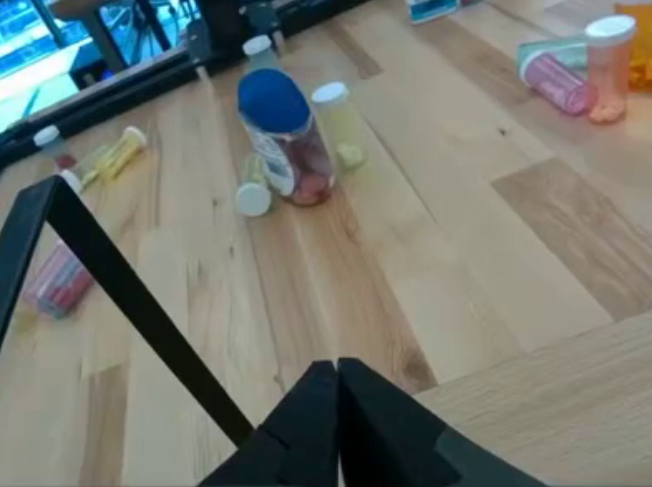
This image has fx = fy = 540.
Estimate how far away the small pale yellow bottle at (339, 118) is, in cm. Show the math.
True size ≈ 6.8 cm
Opposite edges: (329, 83), (355, 167)
Size in the image = sqrt((355 - 329)^2 + (167 - 83)^2) = 88 px
Distance = focal length * true size / size in the image = 540 * 6.8 / 88 = 41.7 cm
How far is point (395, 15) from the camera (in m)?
0.61
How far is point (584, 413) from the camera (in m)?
0.23
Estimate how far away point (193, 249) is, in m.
0.43
